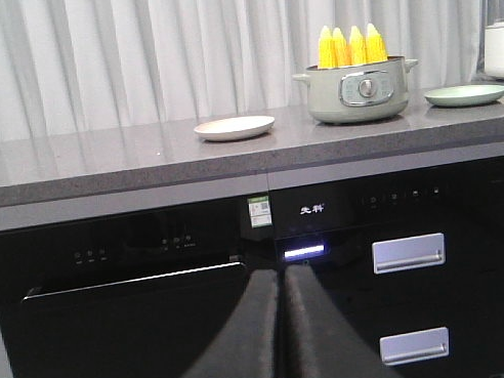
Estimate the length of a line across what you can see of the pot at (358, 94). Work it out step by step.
Actual size ≈ 13.0 cm
Edges: (355, 66), (361, 121)
Size in pixels = √((361 - 355)² + (121 - 66)²) = 55 px
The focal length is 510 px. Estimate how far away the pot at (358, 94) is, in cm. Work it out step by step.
Depth = focal length · actual size / size in pixels = 510 · 13.0 / 55 = 120.5 cm
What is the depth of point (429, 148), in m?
1.102
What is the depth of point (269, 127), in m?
1.295
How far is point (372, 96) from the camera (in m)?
1.207
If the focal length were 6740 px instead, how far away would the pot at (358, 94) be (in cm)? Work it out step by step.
Depth = focal length · actual size / size in pixels = 6740 · 13.0 / 55 = 1593.1 cm
